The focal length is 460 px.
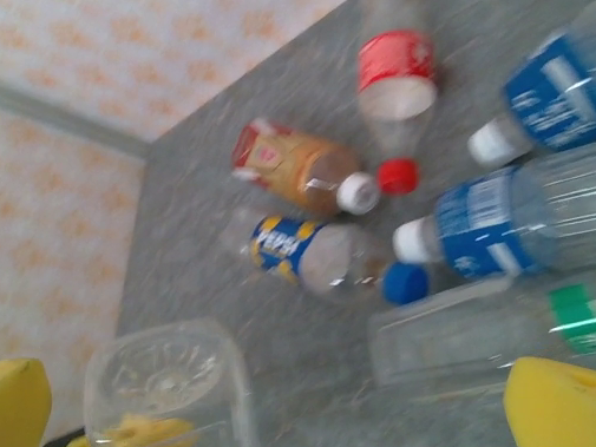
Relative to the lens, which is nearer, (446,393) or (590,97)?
(590,97)

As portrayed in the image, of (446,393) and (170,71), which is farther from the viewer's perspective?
(170,71)

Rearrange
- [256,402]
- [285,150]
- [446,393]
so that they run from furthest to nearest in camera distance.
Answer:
[256,402] → [285,150] → [446,393]

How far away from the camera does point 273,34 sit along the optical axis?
61.0 cm

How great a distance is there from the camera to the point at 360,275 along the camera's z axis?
0.365 m

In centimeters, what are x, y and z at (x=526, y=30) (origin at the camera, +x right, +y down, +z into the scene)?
(17.2, -14.6, 34.8)

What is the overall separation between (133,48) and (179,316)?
394mm

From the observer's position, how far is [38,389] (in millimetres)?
89

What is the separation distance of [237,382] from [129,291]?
25.89 inches

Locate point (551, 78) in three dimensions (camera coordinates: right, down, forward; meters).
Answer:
(0.142, -0.081, 0.261)

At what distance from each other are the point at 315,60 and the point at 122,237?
0.534m

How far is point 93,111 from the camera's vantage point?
827mm

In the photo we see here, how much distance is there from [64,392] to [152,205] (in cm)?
33.9

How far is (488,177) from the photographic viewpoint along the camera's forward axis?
0.917ft

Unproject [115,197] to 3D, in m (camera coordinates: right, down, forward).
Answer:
(-0.356, -0.050, 0.877)

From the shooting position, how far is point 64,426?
0.740 meters

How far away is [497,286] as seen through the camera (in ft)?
0.875

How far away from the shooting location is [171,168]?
774 millimetres

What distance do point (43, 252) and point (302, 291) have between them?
1.776ft

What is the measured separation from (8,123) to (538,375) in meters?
0.898

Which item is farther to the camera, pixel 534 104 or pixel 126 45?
pixel 126 45

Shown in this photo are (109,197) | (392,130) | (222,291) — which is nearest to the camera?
(392,130)

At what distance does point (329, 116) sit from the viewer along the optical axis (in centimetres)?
49.6
